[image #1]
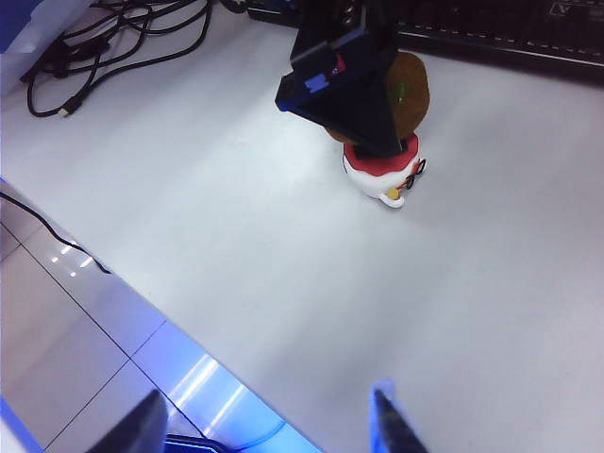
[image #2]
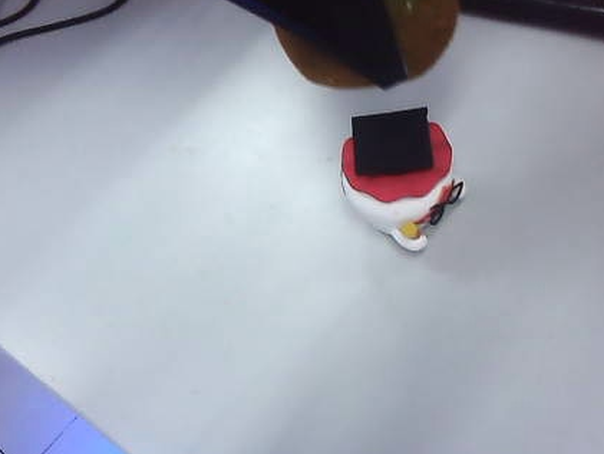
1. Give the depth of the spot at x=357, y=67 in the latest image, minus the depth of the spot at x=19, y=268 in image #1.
-1218 mm
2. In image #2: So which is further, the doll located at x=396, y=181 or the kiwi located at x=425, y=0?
The doll
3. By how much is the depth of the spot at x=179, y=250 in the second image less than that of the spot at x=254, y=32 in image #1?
121 mm
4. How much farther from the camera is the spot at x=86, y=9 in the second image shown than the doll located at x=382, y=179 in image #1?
205 mm
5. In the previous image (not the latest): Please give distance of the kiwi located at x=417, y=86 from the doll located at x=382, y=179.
~65 mm
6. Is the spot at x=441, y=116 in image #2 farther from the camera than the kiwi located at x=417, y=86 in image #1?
Yes
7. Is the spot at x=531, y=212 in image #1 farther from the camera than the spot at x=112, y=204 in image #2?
No
